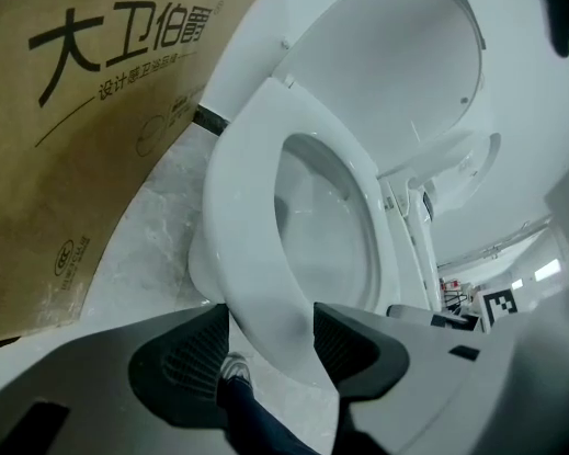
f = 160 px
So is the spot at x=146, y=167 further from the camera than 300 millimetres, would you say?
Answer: Yep
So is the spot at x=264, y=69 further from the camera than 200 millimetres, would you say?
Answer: Yep
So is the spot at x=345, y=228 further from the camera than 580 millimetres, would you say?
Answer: Nope
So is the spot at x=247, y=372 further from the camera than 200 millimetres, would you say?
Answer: Yep
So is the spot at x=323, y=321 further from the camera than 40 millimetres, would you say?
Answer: Yep
